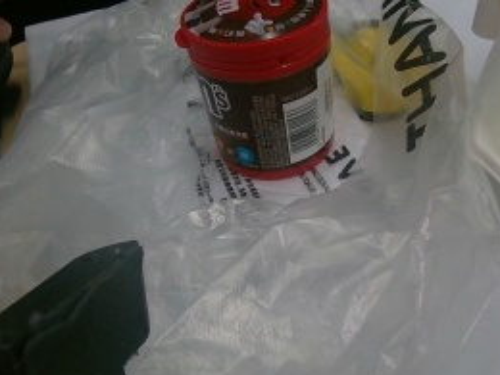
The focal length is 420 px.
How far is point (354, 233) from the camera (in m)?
0.153
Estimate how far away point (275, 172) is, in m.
0.210
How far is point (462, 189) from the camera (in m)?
0.131
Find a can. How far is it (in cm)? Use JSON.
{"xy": [254, 43], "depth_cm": 16.0}
